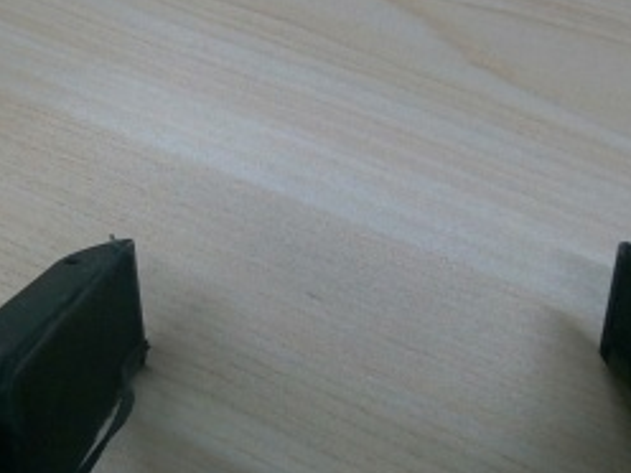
<question>What's the distance to the spot at pixel (545, 202) from the camera position? Measure in mm. Answer in JSON.</question>
<answer>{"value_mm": 117}</answer>
<question>Give the 3D distance separating the spot at pixel (153, 225) and the spot at pixel (72, 75). Measure in mm. Answer in JSON.</question>
<answer>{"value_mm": 49}</answer>
<question>Determine whether the spot at pixel (72, 75) is positioned at a distance of less than 290 mm from the camera. Answer in JSON.</question>
<answer>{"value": true}</answer>
<question>I want to know how far the spot at pixel (515, 347) is from the camera. Measure in mm. Answer in JSON.</question>
<answer>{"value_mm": 102}</answer>
<question>Depth check: which is nearer the camera, the spot at pixel (153, 225) or the spot at pixel (62, 392)? Answer in JSON.</question>
<answer>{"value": "spot at pixel (62, 392)"}</answer>
<question>Please tell me the depth of the spot at pixel (507, 397) as seen from the camera. Measure in mm. Answer in JSON.</question>
<answer>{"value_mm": 98}</answer>
